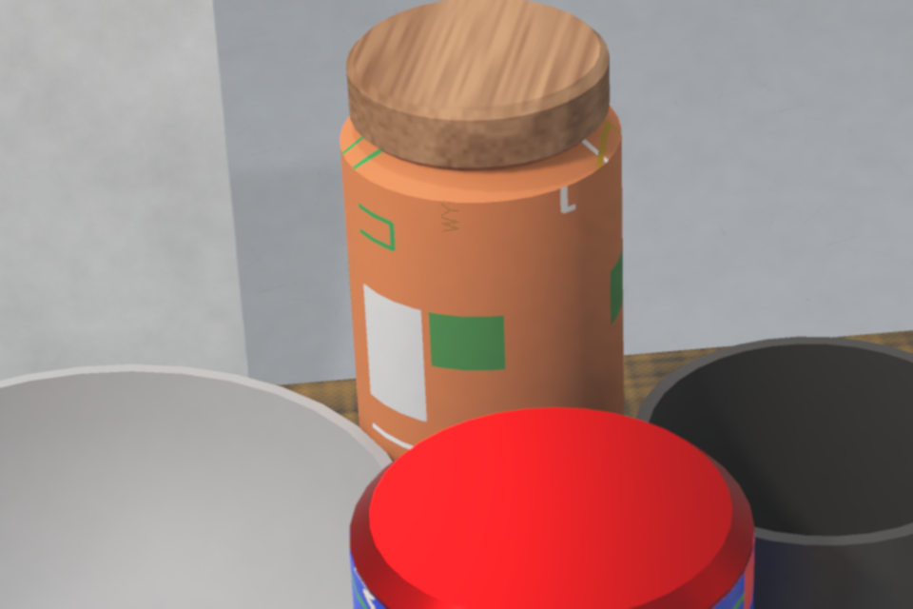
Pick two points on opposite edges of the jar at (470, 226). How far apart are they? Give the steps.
Actual size ≈ 6.0 cm
Endpoints: (346, 235), (622, 216)
Apparent size = sqrt((622 - 346)^2 + (235 - 216)^2) = 277 px
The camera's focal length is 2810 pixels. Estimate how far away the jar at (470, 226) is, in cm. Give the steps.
Distance = focal length * actual size / apparent size = 2810 * 6.0 / 277 = 60.9 cm
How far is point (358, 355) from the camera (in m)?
0.63
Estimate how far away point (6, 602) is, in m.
0.66
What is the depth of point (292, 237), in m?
2.66
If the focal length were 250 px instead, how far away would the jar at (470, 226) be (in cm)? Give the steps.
Distance = focal length * actual size / apparent size = 250 * 6.0 / 277 = 5.4 cm
